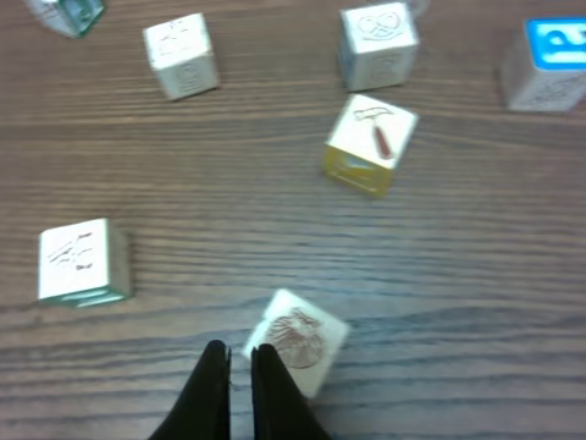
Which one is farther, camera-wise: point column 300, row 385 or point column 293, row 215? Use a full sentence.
From the camera's viewpoint, the farther of point column 300, row 385 and point column 293, row 215 is point column 293, row 215.
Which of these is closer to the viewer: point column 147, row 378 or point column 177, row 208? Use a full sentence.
Point column 147, row 378 and point column 177, row 208 differ in depth, and the closer of them is point column 147, row 378.
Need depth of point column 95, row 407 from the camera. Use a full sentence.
Measured from the camera, point column 95, row 407 is 16.5 centimeters away.
